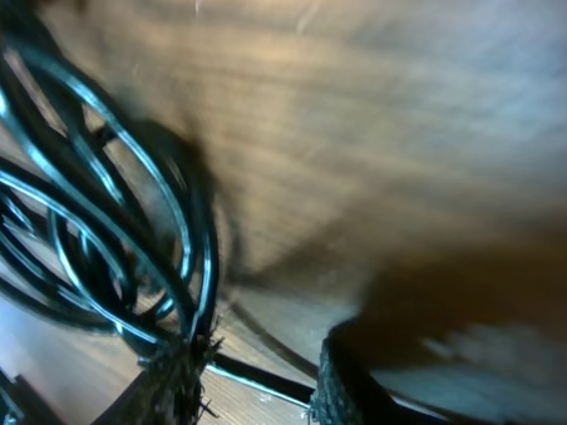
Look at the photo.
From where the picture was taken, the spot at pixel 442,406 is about 84 mm away.
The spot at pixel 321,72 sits 69 mm from the camera.
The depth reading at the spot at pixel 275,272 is 97 mm.
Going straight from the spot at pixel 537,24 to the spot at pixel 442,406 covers 71 mm.
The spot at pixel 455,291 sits 72 mm from the camera.
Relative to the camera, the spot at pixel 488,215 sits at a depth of 63 mm.
